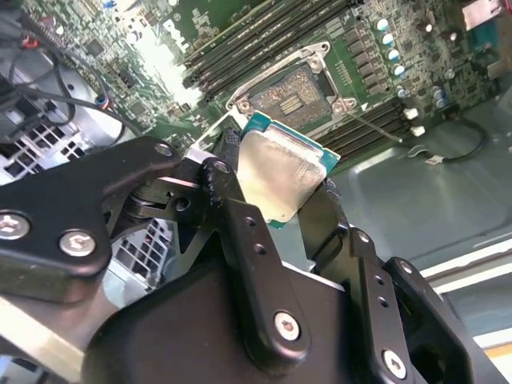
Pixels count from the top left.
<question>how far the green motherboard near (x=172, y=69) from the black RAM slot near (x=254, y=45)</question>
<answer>~0.07 meters</answer>
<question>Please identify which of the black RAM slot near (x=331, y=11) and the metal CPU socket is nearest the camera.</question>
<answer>Pretty sure it's the black RAM slot.</answer>
